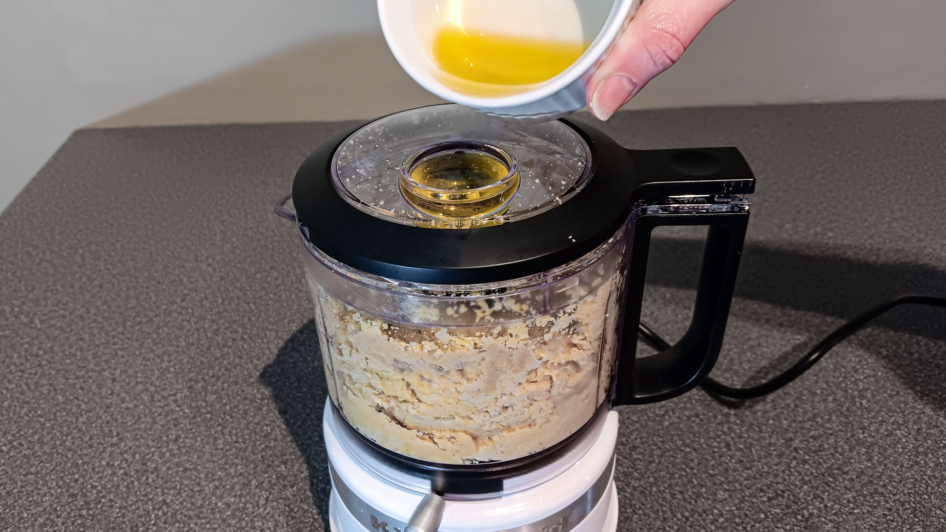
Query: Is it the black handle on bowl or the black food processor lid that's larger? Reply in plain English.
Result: That would be the black food processor lid.
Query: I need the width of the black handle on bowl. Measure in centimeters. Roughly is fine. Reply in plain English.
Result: That'd be about 4 centimeters.
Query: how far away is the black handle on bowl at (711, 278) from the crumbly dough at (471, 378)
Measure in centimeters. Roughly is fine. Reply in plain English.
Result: Roughly 11 centimeters.
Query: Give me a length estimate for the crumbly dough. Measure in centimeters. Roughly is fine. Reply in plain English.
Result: 11 centimeters.
